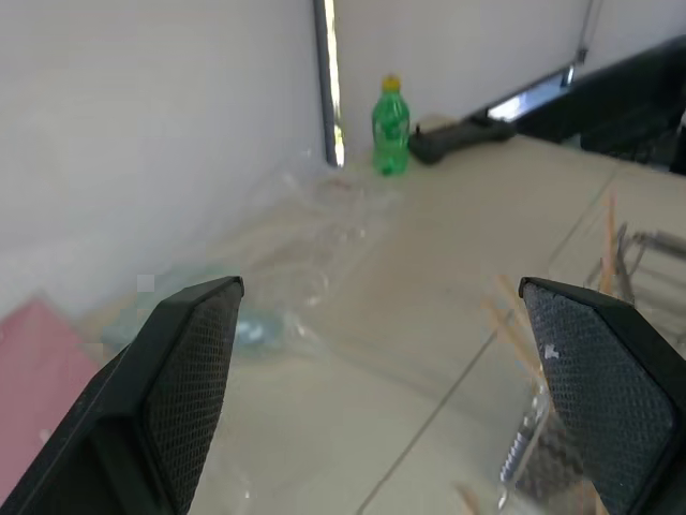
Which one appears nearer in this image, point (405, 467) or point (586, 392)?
point (586, 392)

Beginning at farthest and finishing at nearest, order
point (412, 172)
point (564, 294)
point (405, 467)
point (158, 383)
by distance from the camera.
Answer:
1. point (412, 172)
2. point (405, 467)
3. point (564, 294)
4. point (158, 383)

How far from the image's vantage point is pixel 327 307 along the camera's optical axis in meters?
0.483

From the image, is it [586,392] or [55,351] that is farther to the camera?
[55,351]

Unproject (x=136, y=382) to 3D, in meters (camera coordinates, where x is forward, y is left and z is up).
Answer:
(0.061, 0.029, -0.018)

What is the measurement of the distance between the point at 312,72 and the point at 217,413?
91.8 centimetres

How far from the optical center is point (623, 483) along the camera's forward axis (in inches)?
2.65

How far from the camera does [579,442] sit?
7.8 cm

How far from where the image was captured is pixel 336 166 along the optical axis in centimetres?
106.0

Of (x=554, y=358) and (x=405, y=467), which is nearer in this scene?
(x=554, y=358)

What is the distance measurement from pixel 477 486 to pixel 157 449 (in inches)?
13.35

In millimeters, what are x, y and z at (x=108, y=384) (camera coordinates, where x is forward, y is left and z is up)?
(61, 34, -18)

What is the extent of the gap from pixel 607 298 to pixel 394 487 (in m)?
0.314

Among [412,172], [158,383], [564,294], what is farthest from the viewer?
[412,172]

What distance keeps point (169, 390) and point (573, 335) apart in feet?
0.241

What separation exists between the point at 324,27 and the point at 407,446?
81.2 centimetres

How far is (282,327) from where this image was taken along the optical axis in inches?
17.83

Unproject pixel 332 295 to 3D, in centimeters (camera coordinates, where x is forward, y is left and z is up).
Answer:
(49.7, 0.9, -4.2)

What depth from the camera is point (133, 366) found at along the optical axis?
0.209ft

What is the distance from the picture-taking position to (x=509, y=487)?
0.323m

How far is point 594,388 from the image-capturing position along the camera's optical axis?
0.075 m

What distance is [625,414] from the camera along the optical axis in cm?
6.7

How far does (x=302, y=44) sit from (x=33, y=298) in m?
0.654
